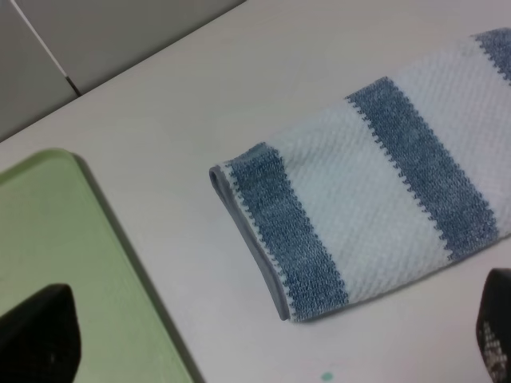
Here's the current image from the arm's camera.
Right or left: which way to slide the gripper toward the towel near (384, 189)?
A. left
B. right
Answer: B
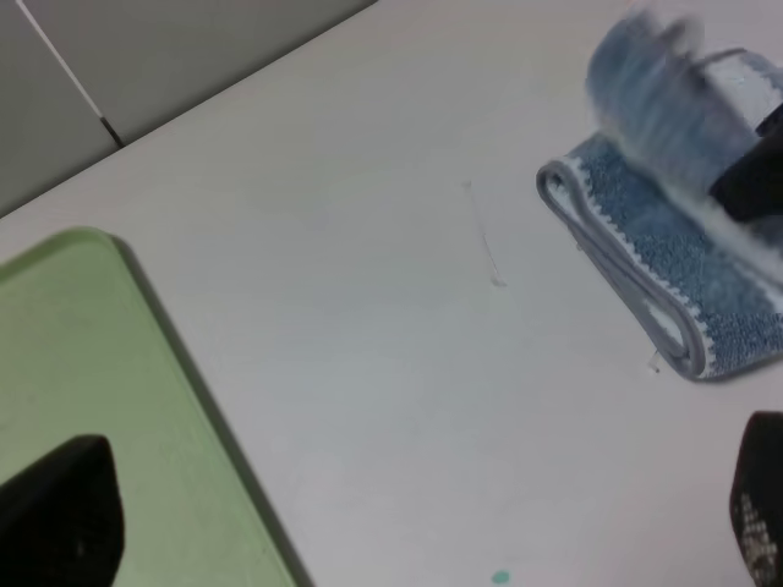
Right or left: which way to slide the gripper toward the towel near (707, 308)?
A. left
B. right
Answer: B
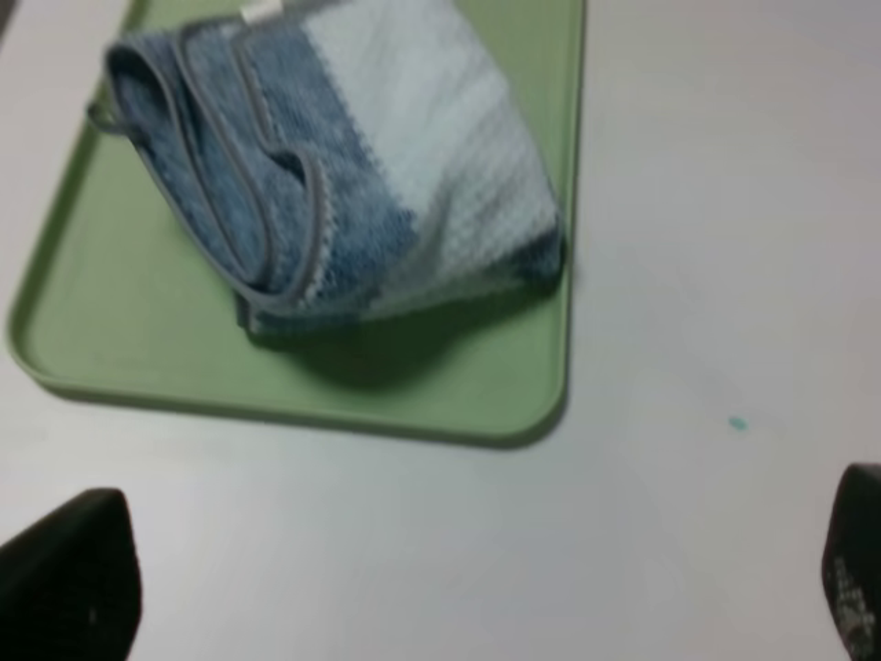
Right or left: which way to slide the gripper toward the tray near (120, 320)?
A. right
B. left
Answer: B
